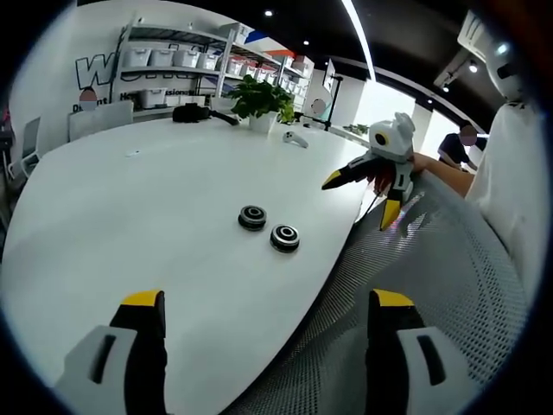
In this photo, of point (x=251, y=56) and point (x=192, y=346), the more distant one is point (x=251, y=56).
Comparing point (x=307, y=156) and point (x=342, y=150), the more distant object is point (x=342, y=150).
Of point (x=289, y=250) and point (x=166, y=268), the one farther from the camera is point (x=289, y=250).
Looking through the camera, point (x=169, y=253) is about 200 millimeters away.
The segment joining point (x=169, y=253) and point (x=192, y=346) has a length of 120 millimeters.
